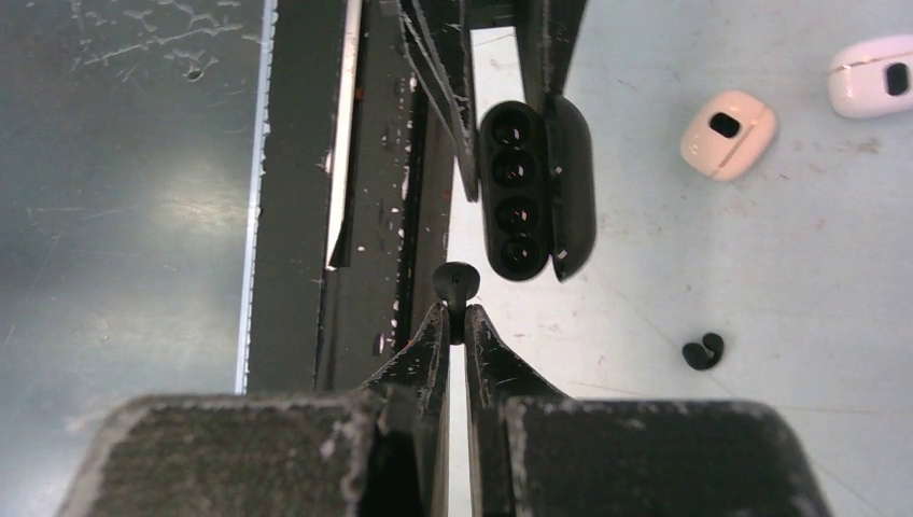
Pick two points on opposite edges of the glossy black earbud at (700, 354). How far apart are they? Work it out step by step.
True span ≈ 2.7 cm
Edges: (687, 362), (724, 343)
Span in pixels = √((724 − 687)² + (362 − 343)²) = 42 px
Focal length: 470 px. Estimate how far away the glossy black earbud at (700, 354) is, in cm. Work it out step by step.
Depth = focal length × true span / span in pixels = 470 × 2.7 / 42 = 30.2 cm
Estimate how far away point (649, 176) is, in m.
0.315
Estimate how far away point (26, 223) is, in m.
0.407
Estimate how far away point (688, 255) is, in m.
0.310
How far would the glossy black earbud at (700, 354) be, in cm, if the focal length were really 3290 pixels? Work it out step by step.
Depth = focal length × true span / span in pixels = 3290 × 2.7 / 42 = 211.5 cm
